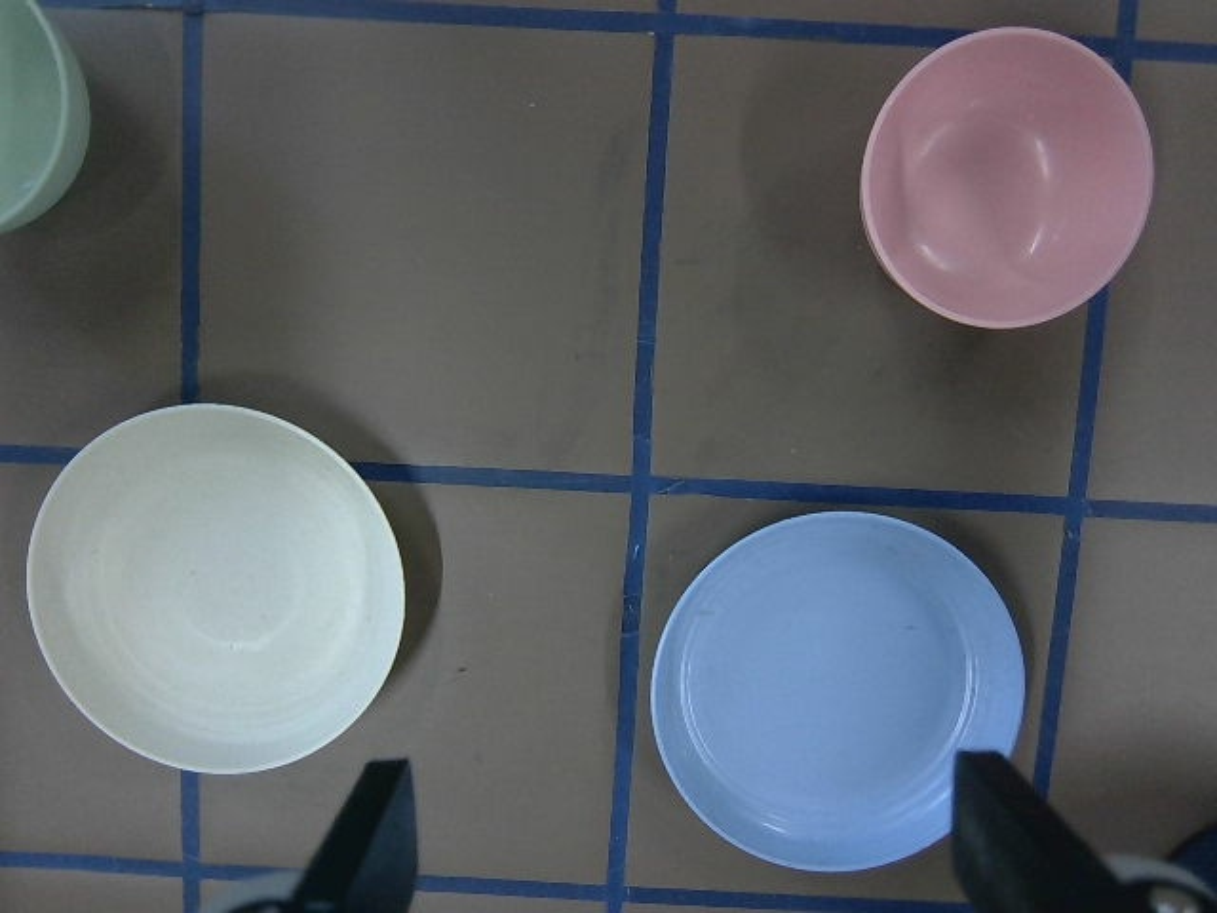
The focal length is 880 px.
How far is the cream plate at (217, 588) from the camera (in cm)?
45.6
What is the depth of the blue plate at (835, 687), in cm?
47.4
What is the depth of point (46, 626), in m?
0.468
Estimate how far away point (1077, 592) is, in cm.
48.7
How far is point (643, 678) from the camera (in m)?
0.495
